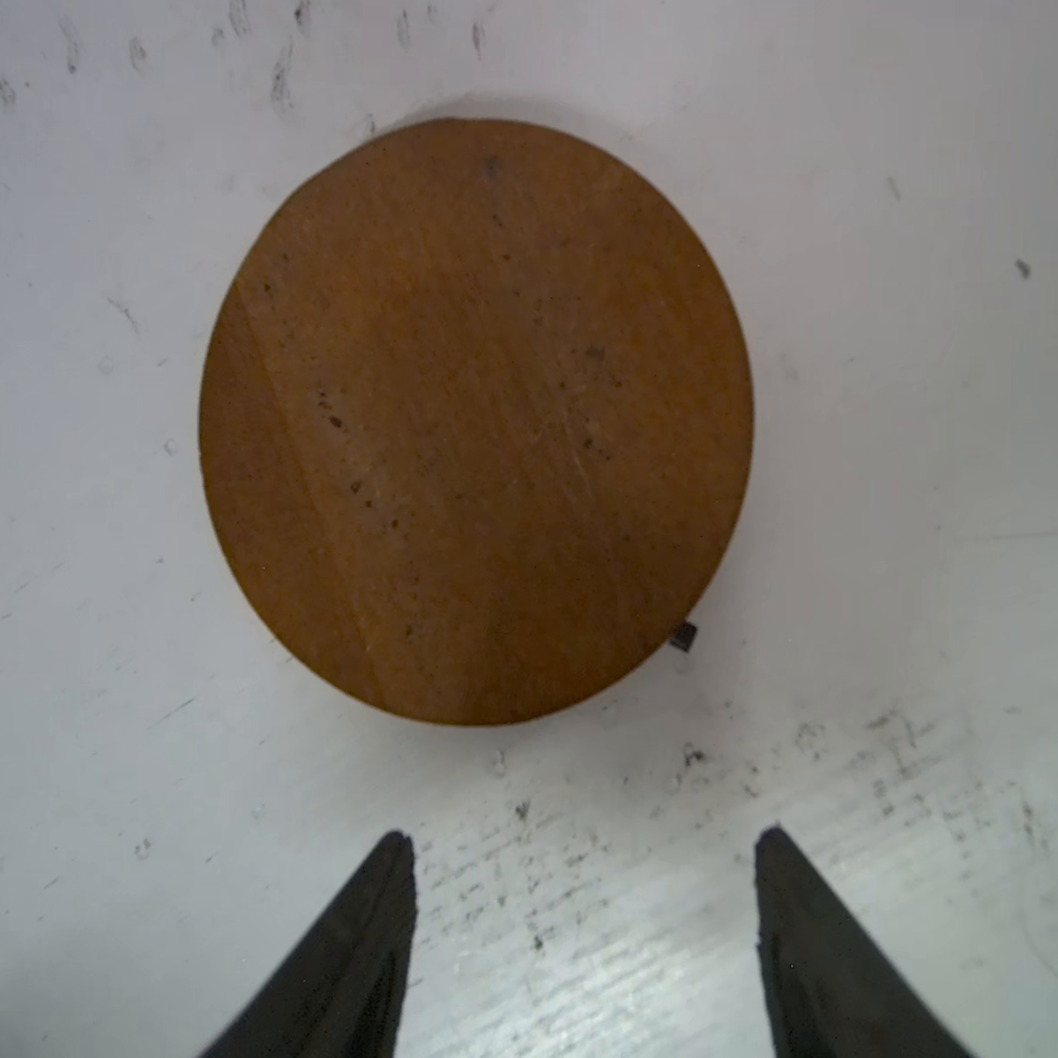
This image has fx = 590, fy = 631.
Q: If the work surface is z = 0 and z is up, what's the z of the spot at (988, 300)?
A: 0.0 cm.
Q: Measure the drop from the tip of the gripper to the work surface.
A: 2.7 cm.
